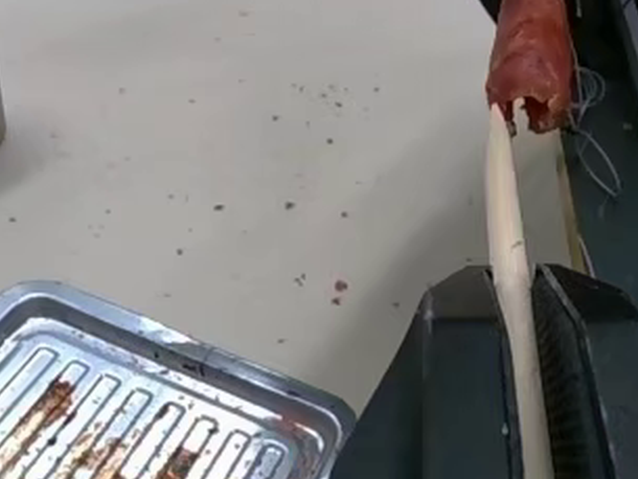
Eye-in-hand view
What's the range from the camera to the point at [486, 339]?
73 mm or so.
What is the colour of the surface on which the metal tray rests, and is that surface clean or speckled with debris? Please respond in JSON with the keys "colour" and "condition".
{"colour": "off-white", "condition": "speckled with debris"}
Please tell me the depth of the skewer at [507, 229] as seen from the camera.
Somewhere near 110 mm.
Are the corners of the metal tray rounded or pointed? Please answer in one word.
Rounded
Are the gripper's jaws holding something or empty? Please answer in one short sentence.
The gripper's jaws are holding a pale wooden stick.
